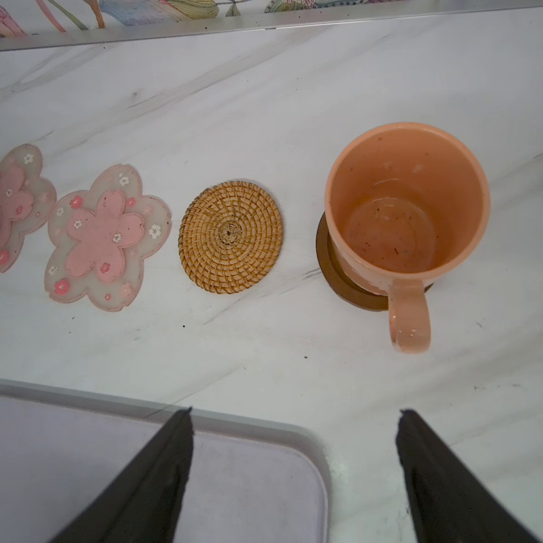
Input: Suppose the peach-orange mug gets flicked horizontally so it crosses the whole picture before leaving. Does it go right or left?
Output: Left
Input: If the peach-orange mug is the target, which direction of camera turn would correct the aim, left or right?
Output: Right
